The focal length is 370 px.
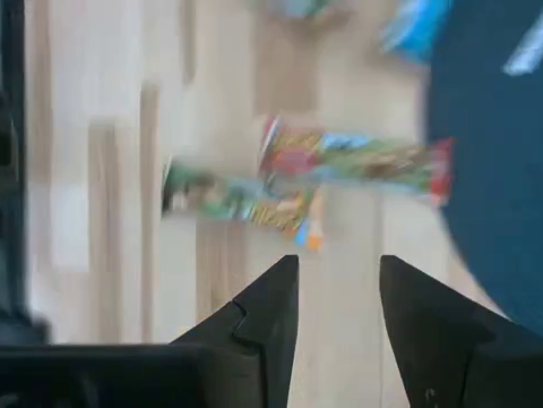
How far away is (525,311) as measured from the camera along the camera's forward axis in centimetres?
22.5

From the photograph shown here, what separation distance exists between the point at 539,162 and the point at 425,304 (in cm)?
21.4

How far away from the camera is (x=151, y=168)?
0.286 metres

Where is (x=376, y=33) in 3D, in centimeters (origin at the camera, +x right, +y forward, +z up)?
(7.3, 24.9, 11.8)

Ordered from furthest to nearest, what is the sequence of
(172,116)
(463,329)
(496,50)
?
(172,116)
(496,50)
(463,329)

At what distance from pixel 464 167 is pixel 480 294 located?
0.085 m

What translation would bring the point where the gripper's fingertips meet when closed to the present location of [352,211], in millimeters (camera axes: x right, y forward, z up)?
(36, 144, 14)

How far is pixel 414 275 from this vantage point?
0.282 feet

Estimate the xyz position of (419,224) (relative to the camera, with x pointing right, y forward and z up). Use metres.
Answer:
(0.100, 0.241, -0.014)

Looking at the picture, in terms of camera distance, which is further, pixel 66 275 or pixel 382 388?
pixel 66 275

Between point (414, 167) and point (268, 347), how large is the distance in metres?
0.190

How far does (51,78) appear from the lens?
30.5cm

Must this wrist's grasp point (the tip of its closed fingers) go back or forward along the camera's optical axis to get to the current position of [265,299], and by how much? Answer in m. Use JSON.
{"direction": "back", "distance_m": 0.032}

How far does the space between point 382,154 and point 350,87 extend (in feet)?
0.190

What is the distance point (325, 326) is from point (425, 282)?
0.611 ft

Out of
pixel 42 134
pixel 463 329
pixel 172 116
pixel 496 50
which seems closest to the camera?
pixel 463 329

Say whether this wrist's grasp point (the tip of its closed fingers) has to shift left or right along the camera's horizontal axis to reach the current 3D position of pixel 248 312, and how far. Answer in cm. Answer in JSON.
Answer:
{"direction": "left", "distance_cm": 2.5}

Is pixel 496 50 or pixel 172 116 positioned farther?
pixel 172 116

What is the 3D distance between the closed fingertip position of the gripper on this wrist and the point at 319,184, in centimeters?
15.4

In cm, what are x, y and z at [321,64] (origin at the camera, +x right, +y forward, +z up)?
(3.6, 25.7, 9.8)

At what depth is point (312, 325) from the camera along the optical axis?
0.257 m

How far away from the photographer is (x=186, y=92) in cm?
28.0

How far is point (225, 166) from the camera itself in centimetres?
27.2

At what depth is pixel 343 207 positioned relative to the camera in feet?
0.830

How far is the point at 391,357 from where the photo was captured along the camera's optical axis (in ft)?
0.803

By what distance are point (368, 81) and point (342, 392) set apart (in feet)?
0.715
